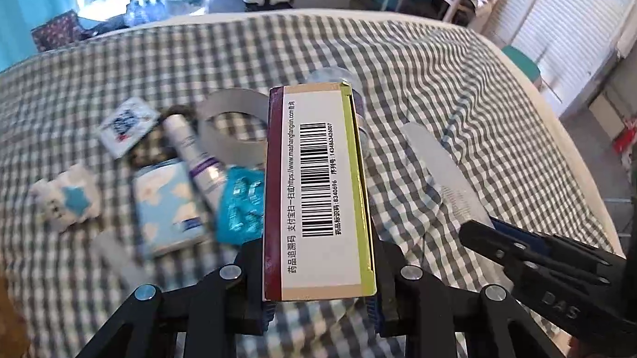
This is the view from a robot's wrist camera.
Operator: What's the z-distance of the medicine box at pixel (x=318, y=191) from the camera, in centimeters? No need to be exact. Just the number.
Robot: 8
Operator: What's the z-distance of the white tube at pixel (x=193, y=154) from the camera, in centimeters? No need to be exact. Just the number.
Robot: 24
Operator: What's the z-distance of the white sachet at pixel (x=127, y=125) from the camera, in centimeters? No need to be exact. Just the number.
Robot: 24
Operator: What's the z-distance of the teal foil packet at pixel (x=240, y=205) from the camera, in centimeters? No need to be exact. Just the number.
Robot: 23
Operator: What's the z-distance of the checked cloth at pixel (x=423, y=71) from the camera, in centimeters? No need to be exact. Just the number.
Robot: 39
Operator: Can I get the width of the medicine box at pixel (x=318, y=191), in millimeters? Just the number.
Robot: 30
